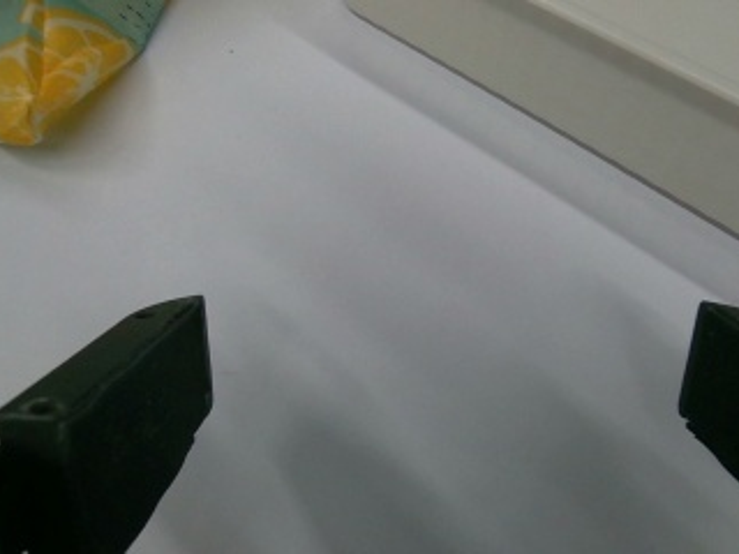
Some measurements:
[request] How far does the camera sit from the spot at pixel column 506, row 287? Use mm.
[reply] I'd estimate 127 millimetres.
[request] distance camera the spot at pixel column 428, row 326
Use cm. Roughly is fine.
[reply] Estimated at 12 centimetres.
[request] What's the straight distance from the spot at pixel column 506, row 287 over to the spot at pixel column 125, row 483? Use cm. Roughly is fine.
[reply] About 9 centimetres apart.
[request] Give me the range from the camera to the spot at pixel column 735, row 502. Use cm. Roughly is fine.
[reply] The camera is 10 centimetres from the spot at pixel column 735, row 502.
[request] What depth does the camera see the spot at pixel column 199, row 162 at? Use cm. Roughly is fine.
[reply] The spot at pixel column 199, row 162 sits about 15 centimetres away.
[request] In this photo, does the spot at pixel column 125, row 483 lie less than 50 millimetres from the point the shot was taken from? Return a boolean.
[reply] False
